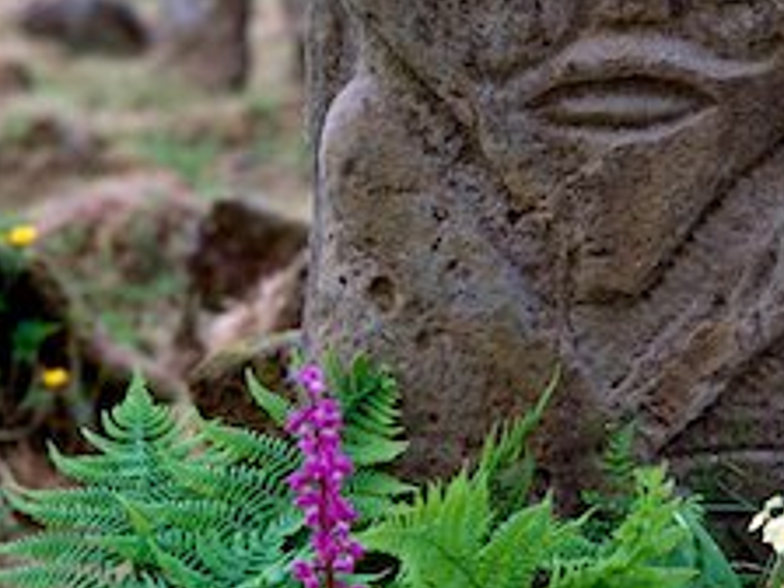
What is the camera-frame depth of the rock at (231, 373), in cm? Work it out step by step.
Edges: (188, 381), (288, 381)
True span across the line of sight ≈ 18.9 cm
Span in pixels = 288 − 188 = 100 px
Focal length ≈ 2190 px
Distance from the camera = focal length × true span / span in pixels = 2190 × 18.9 / 100 = 413.9 cm
